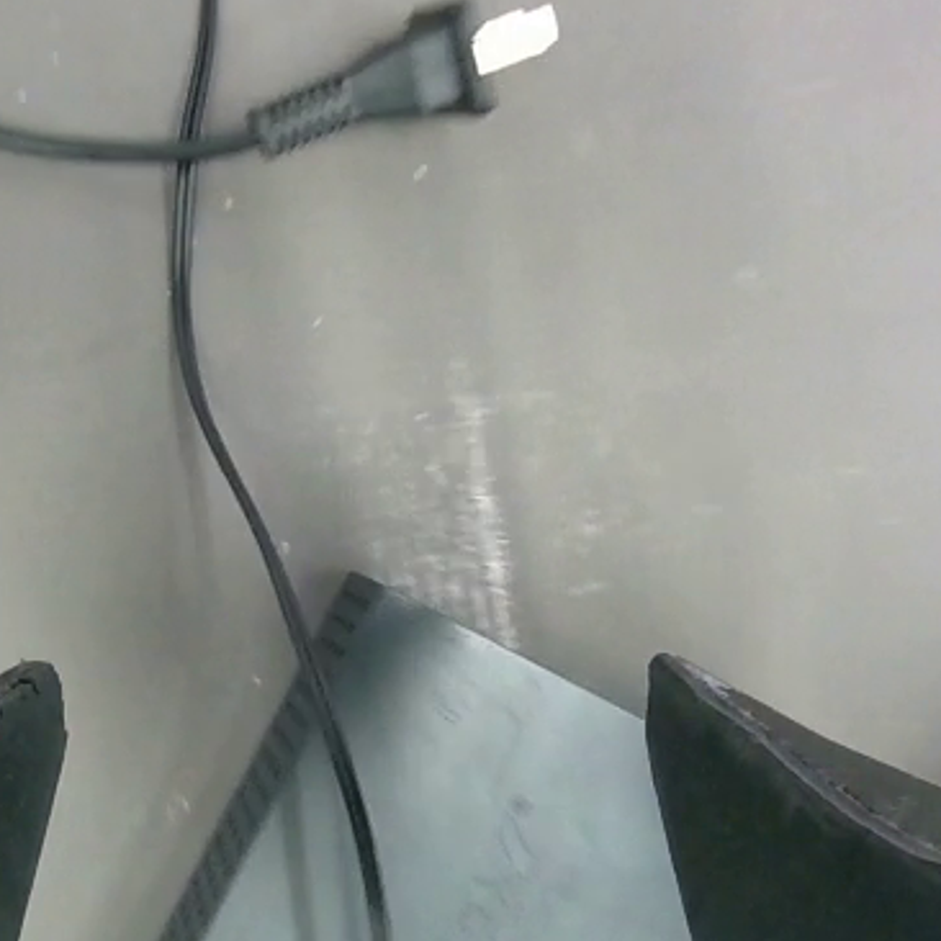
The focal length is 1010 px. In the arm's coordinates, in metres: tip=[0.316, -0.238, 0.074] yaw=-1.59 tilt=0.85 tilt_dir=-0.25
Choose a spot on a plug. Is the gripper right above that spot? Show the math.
Plug: at (425, 73)
Going straight down, the gripper lands at: (284, 638)
Gap right in the picture: about 0.020 m
Gap up in the picture: about 0.102 m
Picture right, in the arm's axes = (cos(yaw), sin(yaw)) = (cos(-1.59), sin(-1.59)) = (-0.019, -1.000)
Picture up, in the arm's axes = (-sin(yaw), cos(yaw)) = (1.000, -0.019)
Move = gap right * picture right + gap up * picture up = 0.020 * (-0.019, -1.000) + 0.102 * (1.000, -0.019) = (0.102, -0.022) m
Goal = tip + move = (0.316, -0.238) + (0.102, -0.022) = (0.418, -0.260) m
Length of the move = sqrt(0.102^2 + (-0.022)^2) = 0.104 m
Lined up (within 0.02 m)? 0.104 >= 0.02, so no
